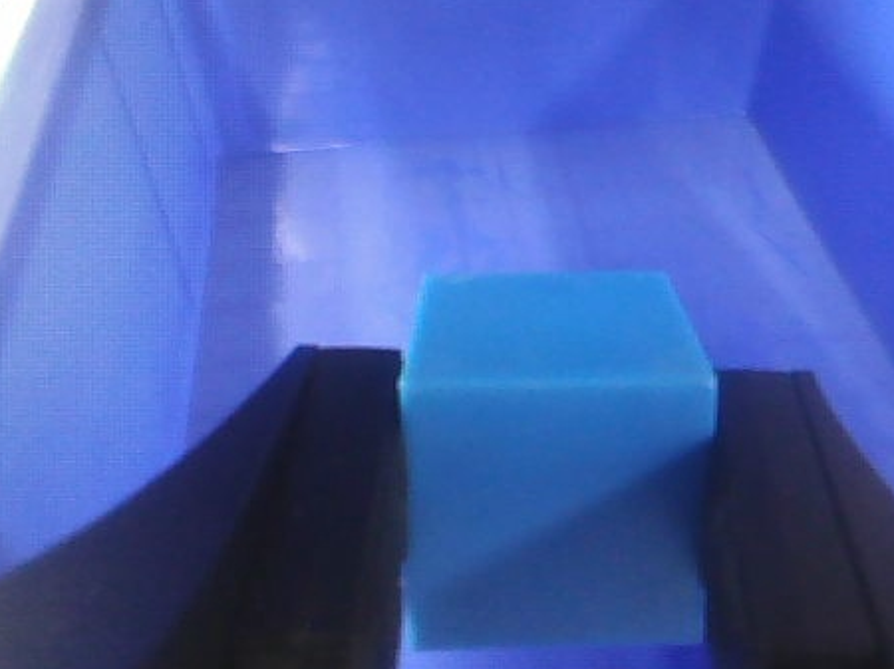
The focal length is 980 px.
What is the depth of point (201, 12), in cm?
48.4
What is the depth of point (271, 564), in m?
0.077
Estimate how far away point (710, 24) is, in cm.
53.8
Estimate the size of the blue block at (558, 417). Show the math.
True size ≈ 4.3 cm
Opposite edges: (556, 275), (562, 643)
Size in pixels = √((562 − 556)² + (643 − 275)²) = 368 px
